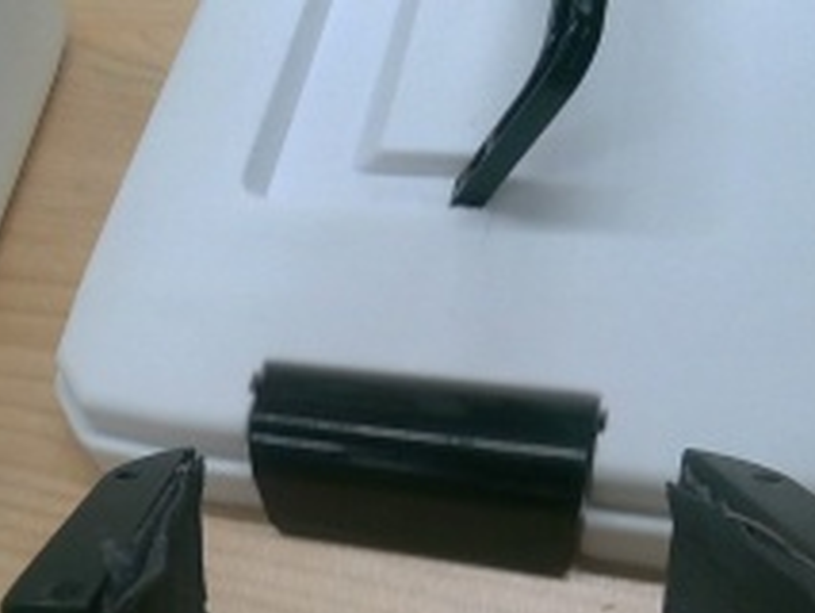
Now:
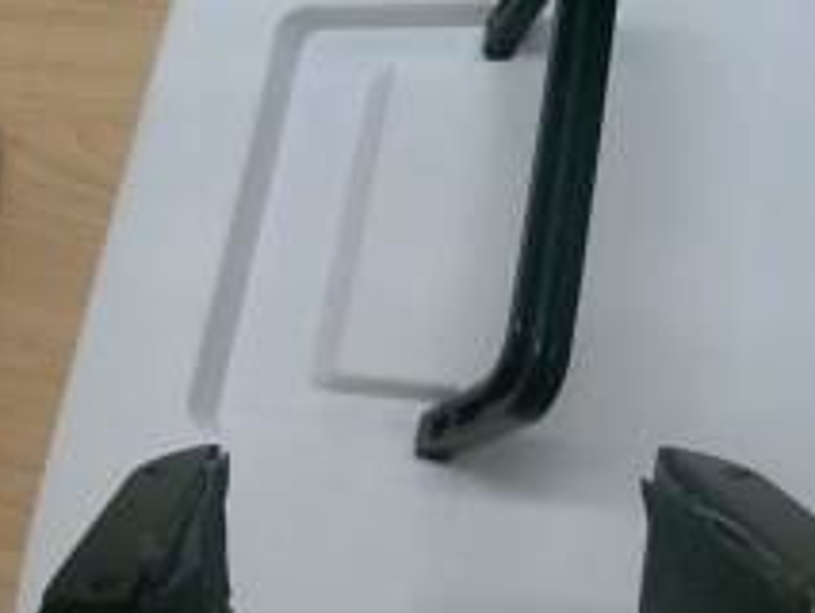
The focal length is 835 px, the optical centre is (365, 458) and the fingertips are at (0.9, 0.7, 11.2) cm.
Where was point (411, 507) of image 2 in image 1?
[447, 244]
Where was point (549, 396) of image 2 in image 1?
[578, 72]
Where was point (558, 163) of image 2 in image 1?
out of view
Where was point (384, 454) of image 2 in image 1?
[422, 207]
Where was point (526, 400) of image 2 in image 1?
[555, 78]
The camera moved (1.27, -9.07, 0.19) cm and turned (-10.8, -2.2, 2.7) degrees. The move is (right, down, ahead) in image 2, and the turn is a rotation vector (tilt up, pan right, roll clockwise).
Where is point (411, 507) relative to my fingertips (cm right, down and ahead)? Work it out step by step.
Match in image 1: (447, 244)
Lens distortion: small
Without the rotation = (447, 244) rotated by (10.8, 2.2, -2.7) degrees = (472, 59)
Parallax in y = 59 - 507 = -448 px
Pixels from centre = 59 - 458 = -399 px
Depth = (focal length * move down - pixels from centre * move ahead) / parallax = (835 * (-9.07) - (-399) * 0.19) / (-448) = (-7573.45 - (-75.81)) / (-448) = -7497.64 / (-448) = 16.7 cm
Right of the camera = (x - centre x) * depth / focal length = (411 - 365) * 16.7 / 835 = 0.9 cm
Down from the camera = (y - centre y) * depth / focal length = (507 - 458) * 16.7 / 835 = 1.0 cm
Offset = (right, down, depth) - fingertips = (0.9, 1.0, 16.7) - (0.9, 0.7, 11.2) = (0.0, 0.3, 5.5) cm
If I closed now, would that point be between the fingertips? no
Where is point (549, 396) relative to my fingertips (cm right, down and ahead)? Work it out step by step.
Match in image 1: (578, 72)
Lens distortion: small
Without the rotation = (578, 72) rotated by (10.8, 2.2, -2.7) degrees = (615, -158)
Parallax in y = -158 - 396 = -554 px
Pixels from centre = -158 - 458 = -616 px
Depth = (focal length * move down - pixels from centre * move ahead) / parallax = (835 * (-9.07) - (-616) * 0.19) / (-554) = (-7573.45 - (-117.04)) / (-554) = -7456.41 / (-554) = 13.5 cm
Right of the camera = (x - centre x) * depth / focal length = (549 - 365) * 13.5 / 835 = 3.0 cm
Down from the camera = (y - centre y) * depth / focal length = (396 - 458) * 13.5 / 835 = -1.0 cm
Offset = (right, down, depth) - fingertips = (3.0, -1.0, 13.5) - (0.9, 0.7, 11.2) = (2.1, -1.7, 2.3) cm
If I closed now, would that point be between the fingertips? no
